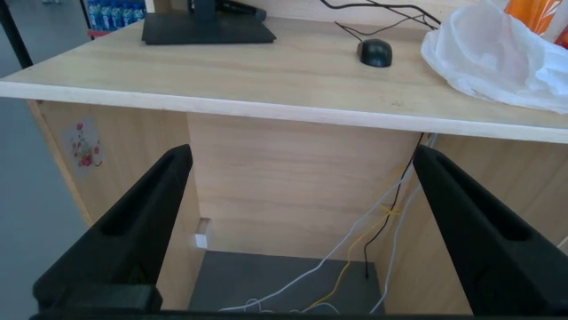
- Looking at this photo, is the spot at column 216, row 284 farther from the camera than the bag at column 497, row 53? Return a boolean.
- true
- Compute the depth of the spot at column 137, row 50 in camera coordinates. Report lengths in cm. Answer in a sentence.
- The z-distance from the camera to the spot at column 137, row 50 is 44.9 centimetres.
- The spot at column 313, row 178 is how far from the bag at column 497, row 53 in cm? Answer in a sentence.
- The Euclidean distance from the bag at column 497, row 53 to the spot at column 313, row 178 measures 65.4 centimetres.
